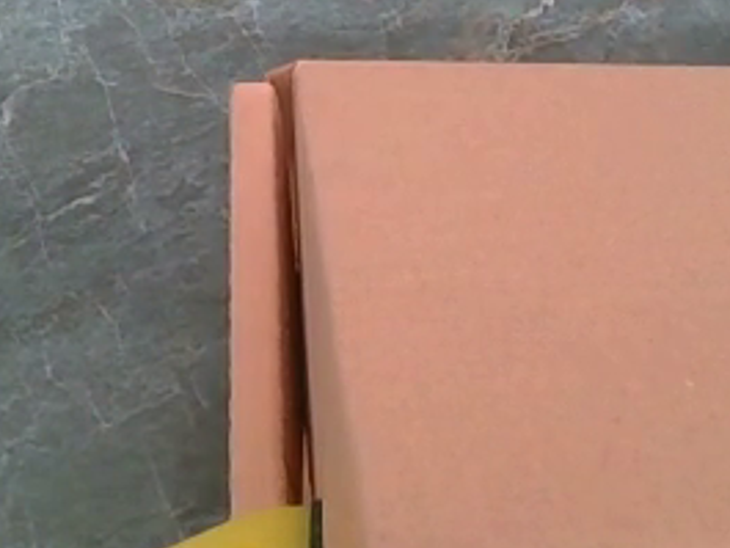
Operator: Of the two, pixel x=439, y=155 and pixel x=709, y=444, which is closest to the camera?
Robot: Pixel x=709, y=444.
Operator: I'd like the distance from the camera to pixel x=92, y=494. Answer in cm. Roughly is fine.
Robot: 16 centimeters.
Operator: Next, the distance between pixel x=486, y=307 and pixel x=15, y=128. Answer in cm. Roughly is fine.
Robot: 10 centimeters.
